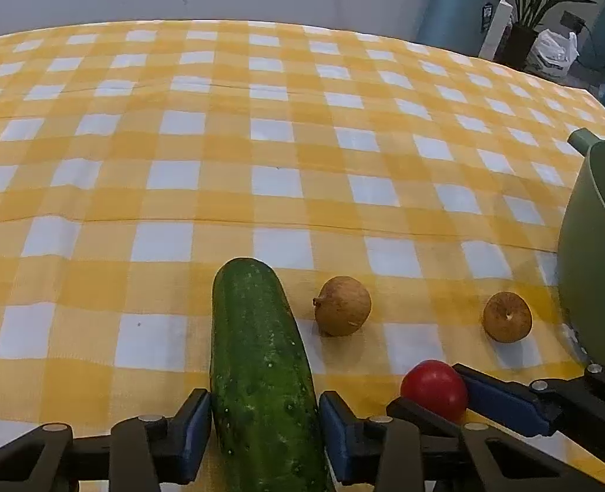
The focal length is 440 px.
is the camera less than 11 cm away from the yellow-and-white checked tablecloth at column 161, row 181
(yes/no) No
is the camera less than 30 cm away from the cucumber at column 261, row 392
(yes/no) Yes
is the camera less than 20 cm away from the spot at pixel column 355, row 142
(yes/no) No
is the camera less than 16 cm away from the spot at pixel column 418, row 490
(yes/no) Yes
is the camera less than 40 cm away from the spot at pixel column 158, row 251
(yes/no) Yes
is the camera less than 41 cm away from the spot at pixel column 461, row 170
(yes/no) Yes
